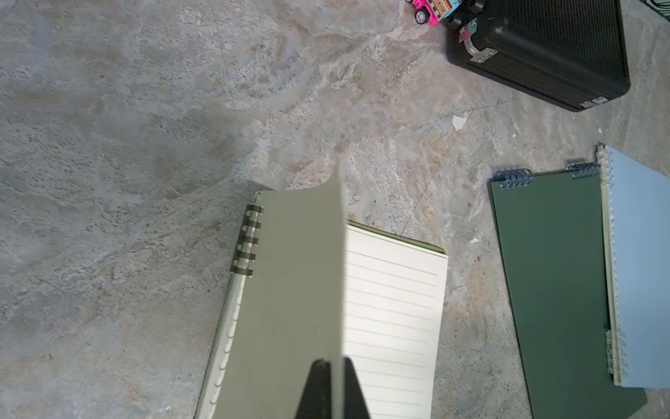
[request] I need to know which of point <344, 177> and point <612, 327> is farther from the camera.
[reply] point <612, 327>
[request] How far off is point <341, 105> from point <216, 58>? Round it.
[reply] 4 in
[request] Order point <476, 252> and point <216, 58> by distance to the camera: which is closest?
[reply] point <216, 58>
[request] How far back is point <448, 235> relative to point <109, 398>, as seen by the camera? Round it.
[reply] 5 in
